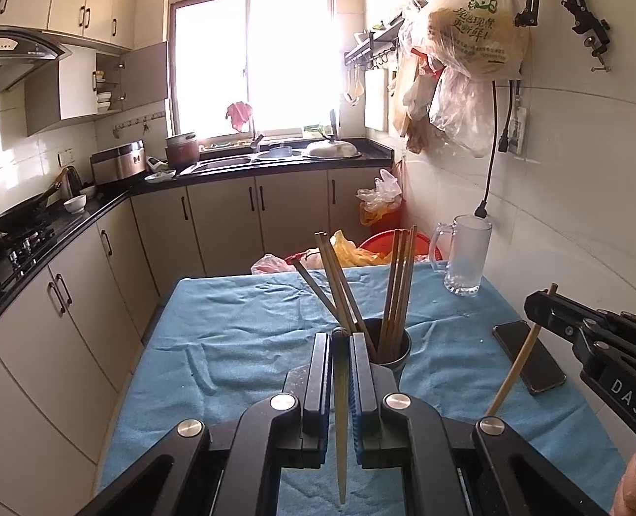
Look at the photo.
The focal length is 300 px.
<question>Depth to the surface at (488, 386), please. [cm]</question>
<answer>37.3 centimeters</answer>
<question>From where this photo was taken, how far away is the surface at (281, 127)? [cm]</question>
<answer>199.0 centimeters</answer>
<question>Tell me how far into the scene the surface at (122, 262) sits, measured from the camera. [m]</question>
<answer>1.333 meters</answer>
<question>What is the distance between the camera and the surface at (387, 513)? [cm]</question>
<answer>23.4 centimeters</answer>
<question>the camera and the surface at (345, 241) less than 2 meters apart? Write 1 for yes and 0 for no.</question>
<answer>1</answer>
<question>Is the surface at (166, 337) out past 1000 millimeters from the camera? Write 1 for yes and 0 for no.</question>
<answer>0</answer>
